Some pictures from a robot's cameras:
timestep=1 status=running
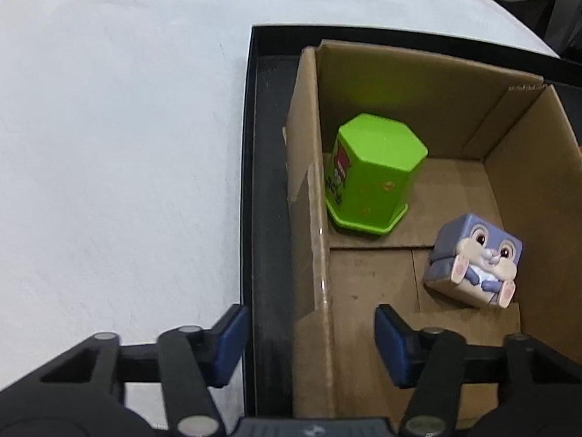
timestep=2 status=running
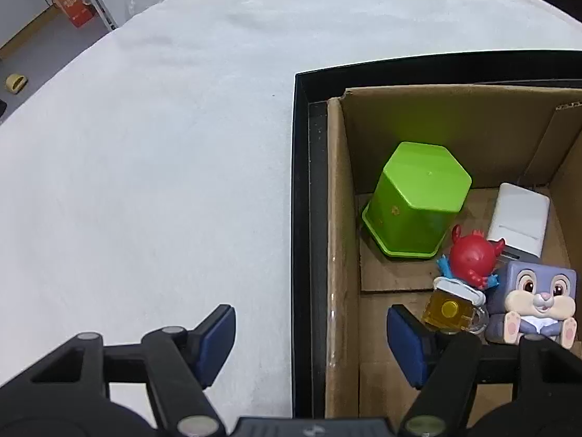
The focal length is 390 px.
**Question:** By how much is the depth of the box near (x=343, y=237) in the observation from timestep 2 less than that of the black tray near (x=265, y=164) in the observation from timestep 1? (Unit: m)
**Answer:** 0.099m

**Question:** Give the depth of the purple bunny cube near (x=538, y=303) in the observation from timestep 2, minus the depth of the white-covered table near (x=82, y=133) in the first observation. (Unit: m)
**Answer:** -0.103m

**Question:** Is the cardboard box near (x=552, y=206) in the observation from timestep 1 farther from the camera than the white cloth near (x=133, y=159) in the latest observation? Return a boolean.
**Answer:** false

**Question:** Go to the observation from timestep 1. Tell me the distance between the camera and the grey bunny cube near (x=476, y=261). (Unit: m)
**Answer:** 0.209m

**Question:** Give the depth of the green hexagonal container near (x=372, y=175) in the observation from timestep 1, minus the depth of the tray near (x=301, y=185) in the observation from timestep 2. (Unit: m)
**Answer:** -0.069m

